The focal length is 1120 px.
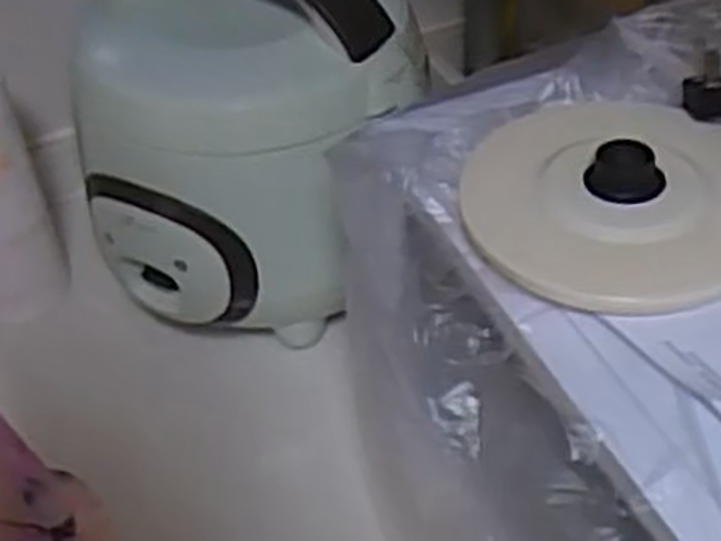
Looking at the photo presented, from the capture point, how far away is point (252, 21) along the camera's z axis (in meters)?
0.73

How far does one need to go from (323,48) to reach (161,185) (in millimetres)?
133

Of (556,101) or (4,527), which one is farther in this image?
(556,101)

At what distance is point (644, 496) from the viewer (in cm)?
42.1

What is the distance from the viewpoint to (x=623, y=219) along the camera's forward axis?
0.50m

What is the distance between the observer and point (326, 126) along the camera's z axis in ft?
2.26

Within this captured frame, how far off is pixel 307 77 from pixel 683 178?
0.26 metres

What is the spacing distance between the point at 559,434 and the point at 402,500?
0.340ft

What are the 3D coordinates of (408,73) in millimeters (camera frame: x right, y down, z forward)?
(31, -125, 706)

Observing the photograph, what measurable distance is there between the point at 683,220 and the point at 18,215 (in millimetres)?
505

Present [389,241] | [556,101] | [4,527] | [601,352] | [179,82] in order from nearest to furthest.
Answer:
[4,527], [601,352], [389,241], [556,101], [179,82]

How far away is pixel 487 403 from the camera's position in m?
0.48

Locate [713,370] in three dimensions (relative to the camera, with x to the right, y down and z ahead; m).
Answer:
(0.145, 0.041, 0.456)

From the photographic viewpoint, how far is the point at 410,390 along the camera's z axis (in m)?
0.49

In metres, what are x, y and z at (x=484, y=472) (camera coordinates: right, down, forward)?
(0.052, 0.085, 0.473)

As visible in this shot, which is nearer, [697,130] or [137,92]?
[697,130]

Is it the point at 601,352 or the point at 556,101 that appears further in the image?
the point at 556,101

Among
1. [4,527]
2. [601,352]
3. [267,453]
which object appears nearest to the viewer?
[4,527]

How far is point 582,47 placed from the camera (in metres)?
0.62

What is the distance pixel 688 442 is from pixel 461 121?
0.733ft

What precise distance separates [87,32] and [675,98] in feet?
1.38

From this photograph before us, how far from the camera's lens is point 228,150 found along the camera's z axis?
0.70m

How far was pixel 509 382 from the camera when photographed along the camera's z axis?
471 mm
